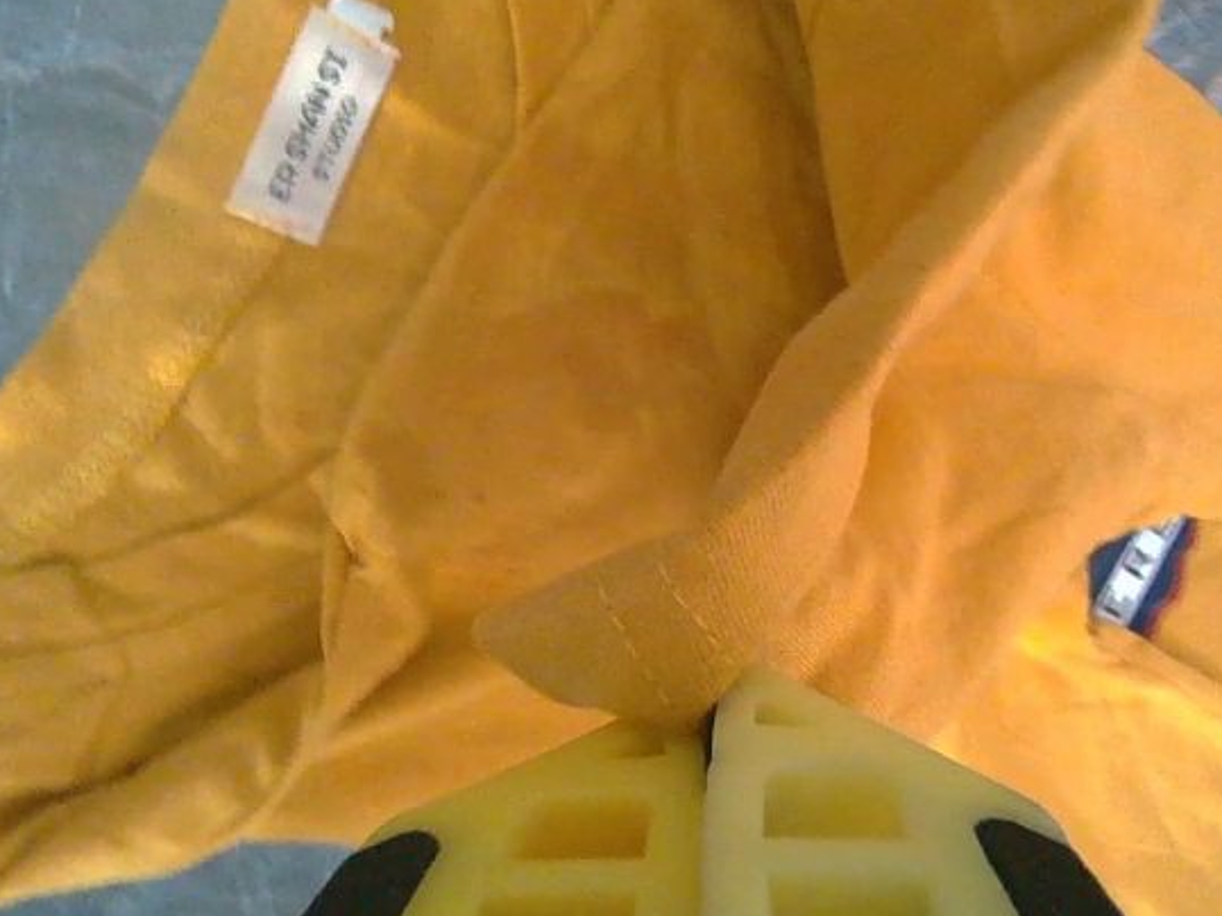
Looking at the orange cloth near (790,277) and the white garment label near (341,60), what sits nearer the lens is the white garment label.
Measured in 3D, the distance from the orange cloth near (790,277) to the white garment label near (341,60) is 10.6 cm.
